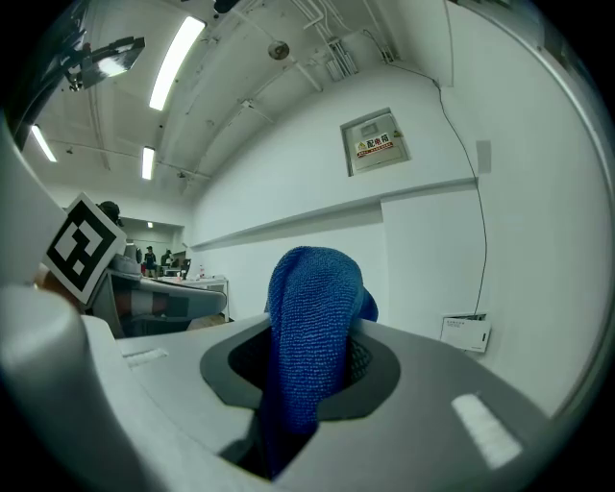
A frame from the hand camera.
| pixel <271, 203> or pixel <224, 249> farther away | pixel <224, 249> |
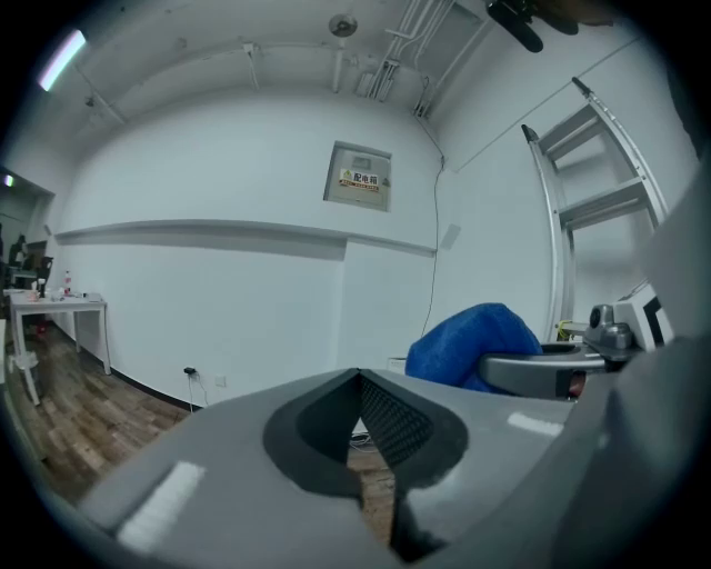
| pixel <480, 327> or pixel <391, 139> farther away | pixel <391, 139> |
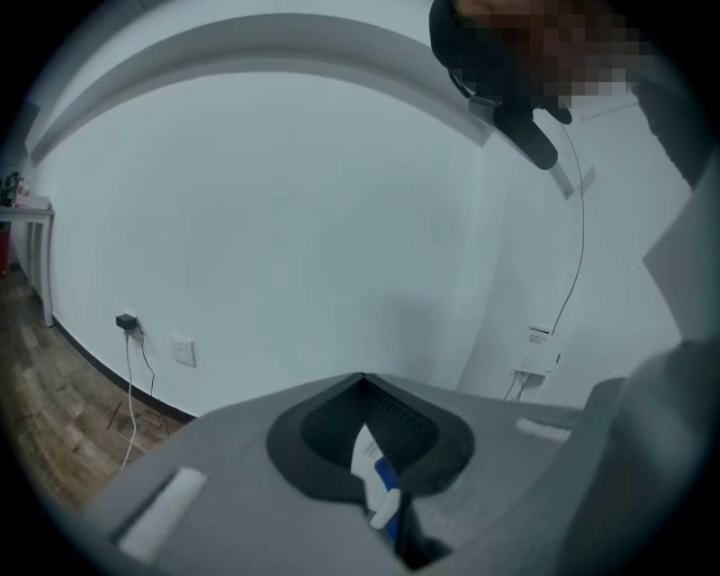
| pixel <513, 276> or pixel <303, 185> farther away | pixel <513, 276> |
